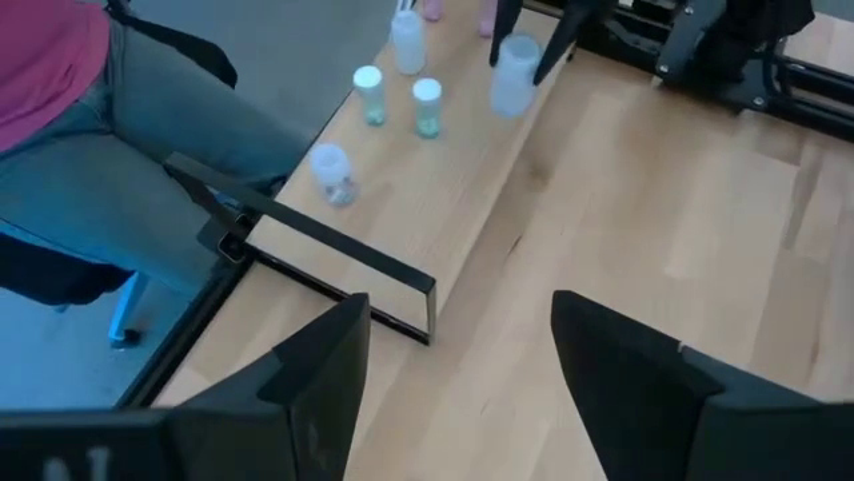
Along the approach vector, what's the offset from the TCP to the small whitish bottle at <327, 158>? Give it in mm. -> 273 millimetres
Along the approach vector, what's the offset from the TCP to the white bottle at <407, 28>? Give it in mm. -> 384 millimetres
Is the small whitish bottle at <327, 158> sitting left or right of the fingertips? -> left
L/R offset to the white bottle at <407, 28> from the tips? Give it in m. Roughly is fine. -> left: 0.03 metres
